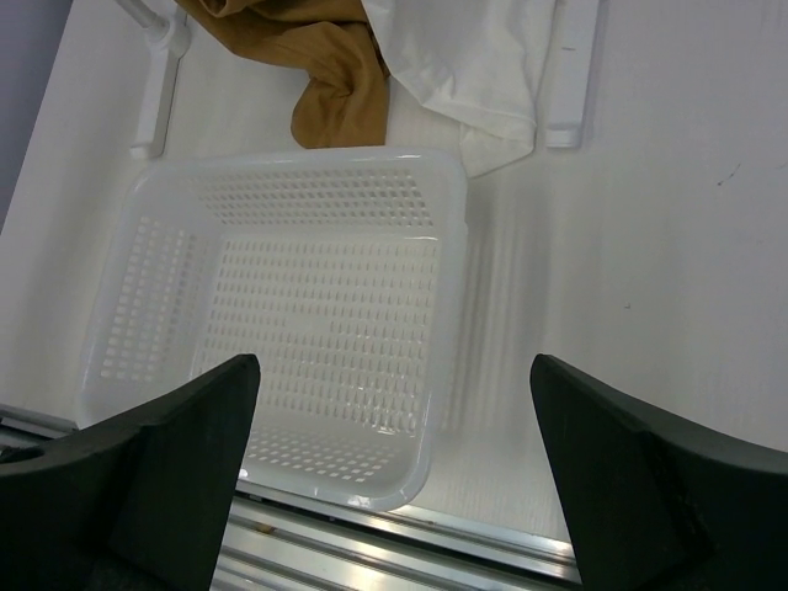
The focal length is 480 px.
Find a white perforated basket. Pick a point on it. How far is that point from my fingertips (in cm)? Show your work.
Where the fingertips would meet: pixel (393, 363), depth ≈ 14.9 cm
White perforated basket: pixel (315, 261), depth ≈ 49.7 cm
Forward = object depth − fingertip depth = 49.7 − 14.9 = 34.8 cm
Right of the fingertips ≈ -8.4 cm
Down from the fingertips ≈ -6.0 cm
Total distance = √(forward² + right² + down²) = √(34.8² + (-8.4)² + (-6.0)²) = 36.3 cm
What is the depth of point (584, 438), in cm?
10.8
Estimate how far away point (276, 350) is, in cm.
49.2
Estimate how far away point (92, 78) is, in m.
0.71
